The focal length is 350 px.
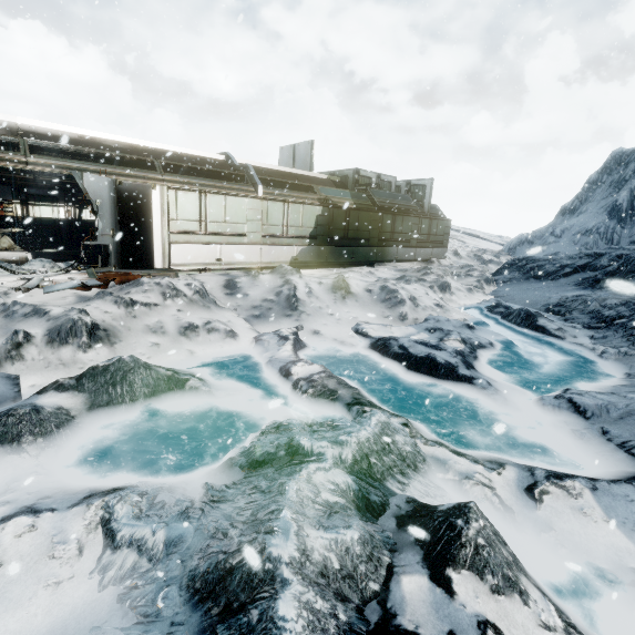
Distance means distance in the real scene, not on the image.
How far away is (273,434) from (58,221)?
17.6 m

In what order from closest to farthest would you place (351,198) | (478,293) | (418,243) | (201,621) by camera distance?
1. (201,621)
2. (478,293)
3. (351,198)
4. (418,243)

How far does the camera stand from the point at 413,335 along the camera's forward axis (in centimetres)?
967

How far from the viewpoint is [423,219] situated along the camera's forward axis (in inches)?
827

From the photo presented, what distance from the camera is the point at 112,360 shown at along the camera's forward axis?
5.66 metres

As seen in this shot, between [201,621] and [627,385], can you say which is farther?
[627,385]

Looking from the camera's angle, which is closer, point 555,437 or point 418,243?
point 555,437

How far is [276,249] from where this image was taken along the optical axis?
1458 cm

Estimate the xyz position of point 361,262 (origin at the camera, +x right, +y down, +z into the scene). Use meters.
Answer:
(2.26, -2.88, 18.22)

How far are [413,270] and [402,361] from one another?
35.3 feet

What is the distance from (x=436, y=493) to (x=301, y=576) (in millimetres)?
2131

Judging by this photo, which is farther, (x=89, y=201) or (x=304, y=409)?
(x=89, y=201)

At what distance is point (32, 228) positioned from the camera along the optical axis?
51.1ft

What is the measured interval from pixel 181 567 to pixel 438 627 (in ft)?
6.25

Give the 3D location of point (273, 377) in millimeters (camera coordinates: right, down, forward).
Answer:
(-856, 1136, 6809)

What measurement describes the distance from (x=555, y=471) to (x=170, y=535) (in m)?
4.36

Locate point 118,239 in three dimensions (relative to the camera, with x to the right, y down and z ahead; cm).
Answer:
(-615, -240, 1064)

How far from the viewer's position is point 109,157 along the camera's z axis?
14281mm

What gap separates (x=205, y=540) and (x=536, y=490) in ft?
11.6

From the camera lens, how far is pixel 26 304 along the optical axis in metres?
6.81

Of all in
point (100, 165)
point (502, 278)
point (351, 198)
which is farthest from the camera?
point (502, 278)

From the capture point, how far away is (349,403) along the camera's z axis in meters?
5.72

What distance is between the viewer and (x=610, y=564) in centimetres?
341
